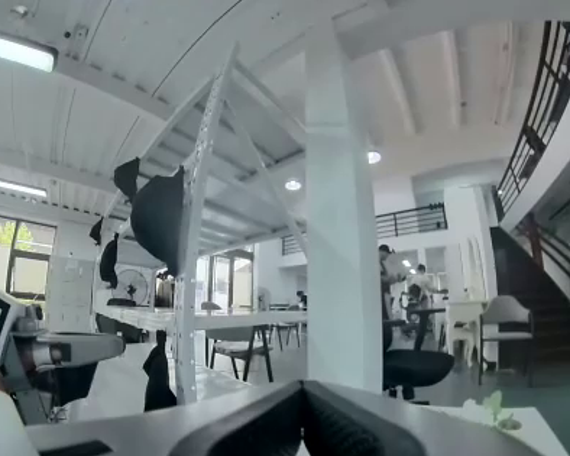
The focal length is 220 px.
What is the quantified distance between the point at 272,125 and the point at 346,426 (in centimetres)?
111.3

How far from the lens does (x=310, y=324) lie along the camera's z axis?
715 mm

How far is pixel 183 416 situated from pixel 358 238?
704 mm

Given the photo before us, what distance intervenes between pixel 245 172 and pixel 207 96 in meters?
0.58

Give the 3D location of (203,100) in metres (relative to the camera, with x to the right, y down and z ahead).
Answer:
(-0.336, -0.528, 0.846)

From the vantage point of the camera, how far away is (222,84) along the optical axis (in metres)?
0.66

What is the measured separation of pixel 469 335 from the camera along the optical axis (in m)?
1.64

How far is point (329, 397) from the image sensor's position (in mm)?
74

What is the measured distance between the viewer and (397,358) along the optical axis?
3.157 ft

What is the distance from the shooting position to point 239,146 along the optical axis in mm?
1150

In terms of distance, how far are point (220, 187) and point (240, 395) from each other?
0.70 metres

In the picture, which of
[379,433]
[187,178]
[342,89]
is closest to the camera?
[379,433]

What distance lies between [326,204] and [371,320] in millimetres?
454

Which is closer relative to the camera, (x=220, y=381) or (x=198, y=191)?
(x=198, y=191)

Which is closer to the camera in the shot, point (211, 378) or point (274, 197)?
point (274, 197)

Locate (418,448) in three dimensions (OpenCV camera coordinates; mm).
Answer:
(37, 60, 34)

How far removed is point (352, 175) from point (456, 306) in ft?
7.05

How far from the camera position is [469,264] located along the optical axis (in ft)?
7.12

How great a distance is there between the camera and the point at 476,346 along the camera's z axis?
152.1 cm

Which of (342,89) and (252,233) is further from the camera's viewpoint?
(252,233)

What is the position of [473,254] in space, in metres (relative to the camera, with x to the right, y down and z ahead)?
(2.286, 0.218, 2.078)

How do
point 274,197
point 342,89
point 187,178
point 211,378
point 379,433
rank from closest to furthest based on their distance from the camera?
1. point 379,433
2. point 187,178
3. point 274,197
4. point 342,89
5. point 211,378

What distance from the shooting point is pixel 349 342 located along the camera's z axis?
61.1 cm
